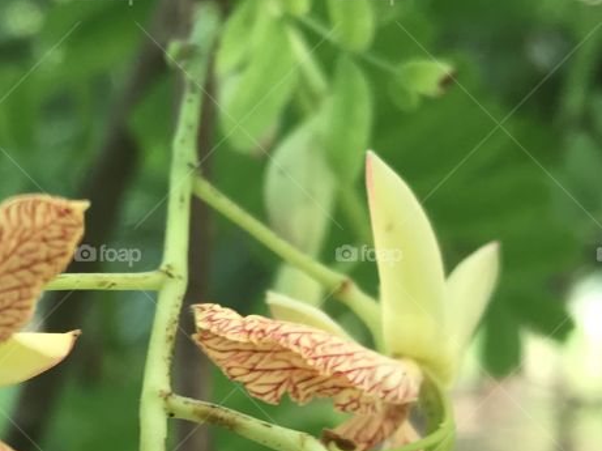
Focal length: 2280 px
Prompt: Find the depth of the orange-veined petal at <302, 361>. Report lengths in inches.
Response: 5.8

